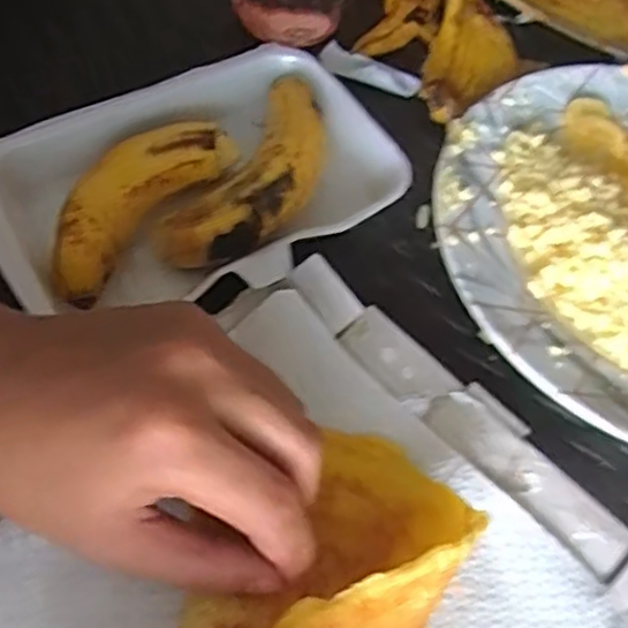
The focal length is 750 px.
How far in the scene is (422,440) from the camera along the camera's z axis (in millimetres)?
305

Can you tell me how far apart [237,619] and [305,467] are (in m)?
0.055

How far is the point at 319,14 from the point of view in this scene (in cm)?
40.6

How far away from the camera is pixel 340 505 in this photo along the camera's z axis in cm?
28.4

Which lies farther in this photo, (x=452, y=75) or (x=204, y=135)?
(x=452, y=75)

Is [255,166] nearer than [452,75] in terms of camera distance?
Yes

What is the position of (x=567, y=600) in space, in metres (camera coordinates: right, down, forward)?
(0.091, 0.102, 0.279)

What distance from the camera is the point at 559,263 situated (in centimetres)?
33.2

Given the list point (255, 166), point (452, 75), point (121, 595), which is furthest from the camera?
point (452, 75)

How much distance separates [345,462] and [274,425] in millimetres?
69

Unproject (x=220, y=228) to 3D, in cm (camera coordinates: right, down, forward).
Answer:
(-3.9, -3.6, 31.5)

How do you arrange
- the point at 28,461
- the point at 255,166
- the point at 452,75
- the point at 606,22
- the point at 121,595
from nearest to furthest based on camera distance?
the point at 28,461, the point at 121,595, the point at 255,166, the point at 452,75, the point at 606,22

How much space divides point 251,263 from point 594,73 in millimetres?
225

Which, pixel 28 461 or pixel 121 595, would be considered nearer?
pixel 28 461

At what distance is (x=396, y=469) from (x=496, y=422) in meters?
0.047

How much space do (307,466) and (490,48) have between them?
28.1 cm

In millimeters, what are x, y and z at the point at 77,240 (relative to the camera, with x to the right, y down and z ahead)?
(-93, -29, 297)

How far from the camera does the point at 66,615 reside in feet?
0.856

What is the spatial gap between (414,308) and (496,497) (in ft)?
0.300

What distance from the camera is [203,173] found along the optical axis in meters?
0.339

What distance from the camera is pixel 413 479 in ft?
0.952

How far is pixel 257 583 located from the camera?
247 mm

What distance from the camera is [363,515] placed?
0.283 m
